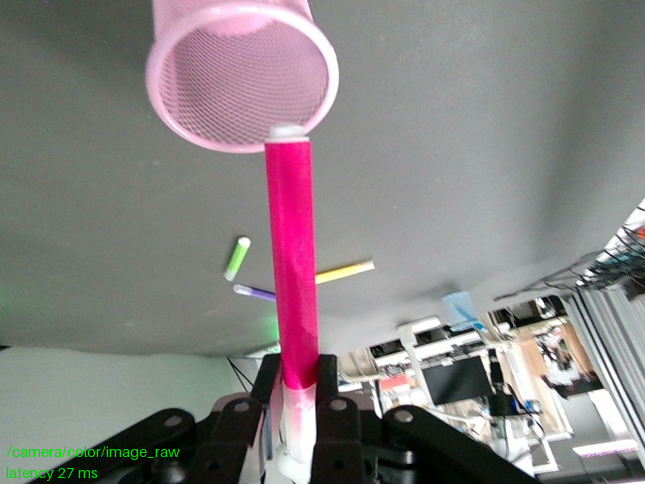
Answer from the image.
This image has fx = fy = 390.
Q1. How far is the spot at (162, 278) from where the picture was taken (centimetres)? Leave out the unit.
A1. 58.3

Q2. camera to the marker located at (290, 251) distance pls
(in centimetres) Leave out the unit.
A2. 13.2

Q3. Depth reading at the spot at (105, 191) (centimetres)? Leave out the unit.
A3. 37.0

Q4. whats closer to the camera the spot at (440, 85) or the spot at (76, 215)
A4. spot at (440, 85)

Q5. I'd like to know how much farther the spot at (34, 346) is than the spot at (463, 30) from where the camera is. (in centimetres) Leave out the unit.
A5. 45.4

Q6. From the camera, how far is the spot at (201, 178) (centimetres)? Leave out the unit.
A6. 38.6

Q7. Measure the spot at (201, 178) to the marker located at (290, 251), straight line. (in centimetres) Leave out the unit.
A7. 28.6

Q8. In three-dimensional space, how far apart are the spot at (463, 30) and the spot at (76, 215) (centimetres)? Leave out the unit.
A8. 39.4

